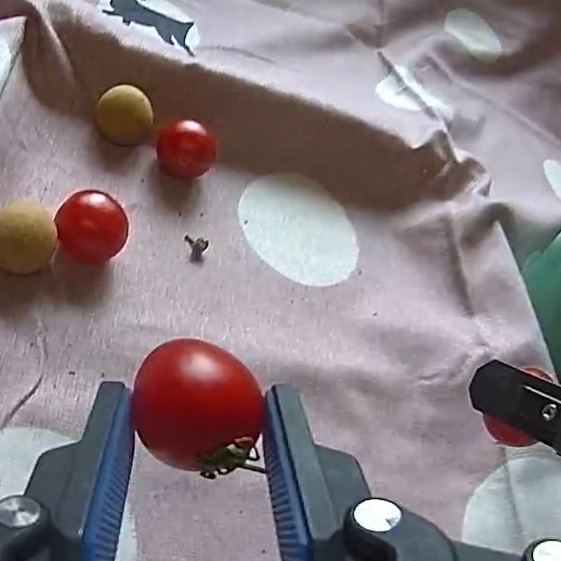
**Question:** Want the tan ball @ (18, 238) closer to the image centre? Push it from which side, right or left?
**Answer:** Left

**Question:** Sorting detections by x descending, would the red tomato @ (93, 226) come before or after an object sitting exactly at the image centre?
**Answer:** After

